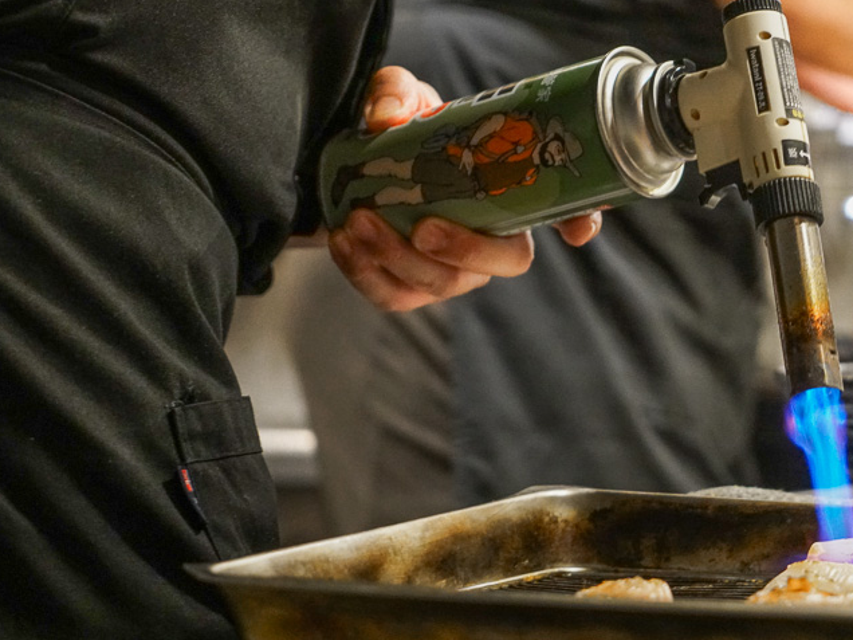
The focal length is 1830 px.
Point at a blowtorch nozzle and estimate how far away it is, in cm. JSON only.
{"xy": [766, 172], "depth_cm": 84.9}
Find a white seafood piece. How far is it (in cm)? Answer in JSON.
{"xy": [825, 584], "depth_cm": 73.9}
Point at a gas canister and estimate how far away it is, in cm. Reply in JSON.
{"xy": [517, 150], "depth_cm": 95.0}
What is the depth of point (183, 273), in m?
0.920
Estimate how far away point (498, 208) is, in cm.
98.1
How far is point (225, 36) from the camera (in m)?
0.934
